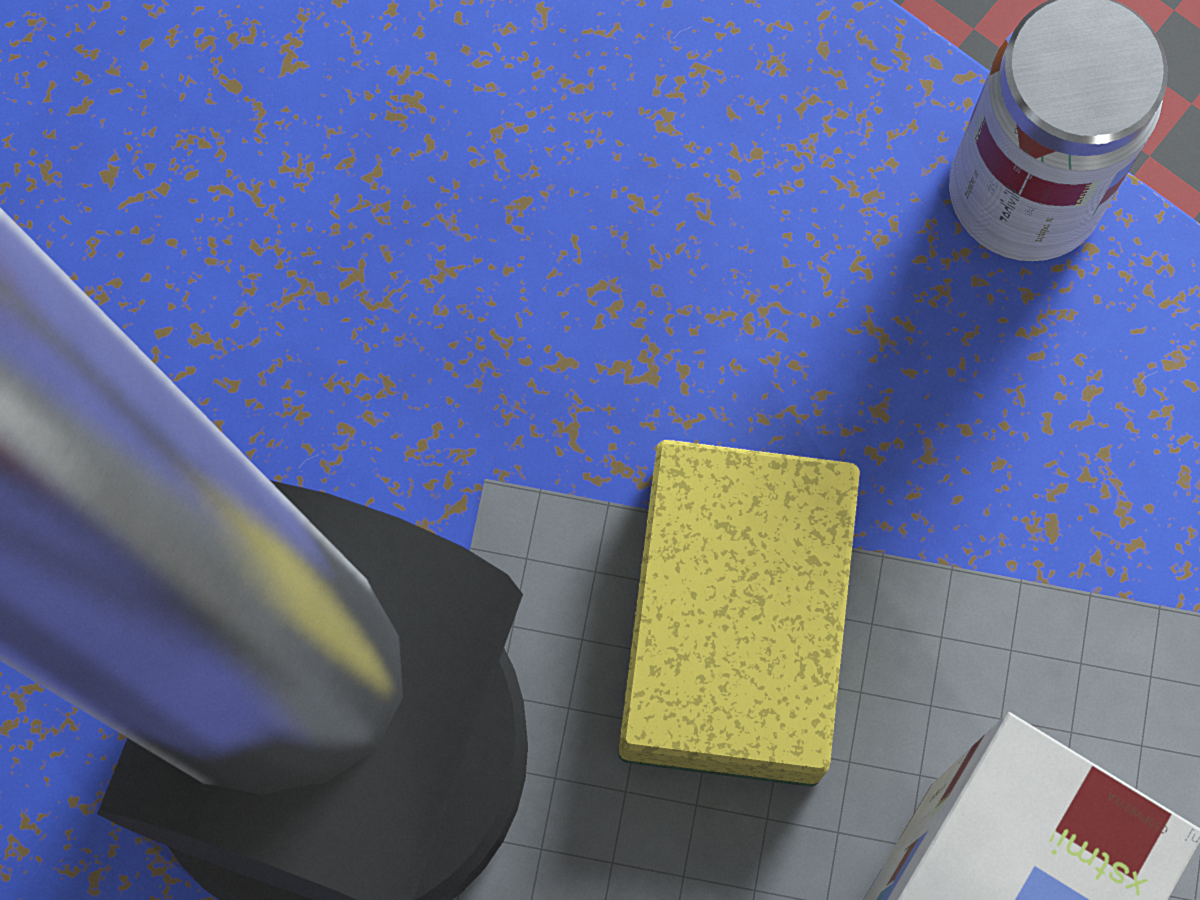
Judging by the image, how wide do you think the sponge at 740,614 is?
roughly 2.9 inches
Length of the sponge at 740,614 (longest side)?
Probably 4.6 inches.
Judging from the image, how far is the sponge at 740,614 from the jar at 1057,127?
Straight line: 8.0 inches.
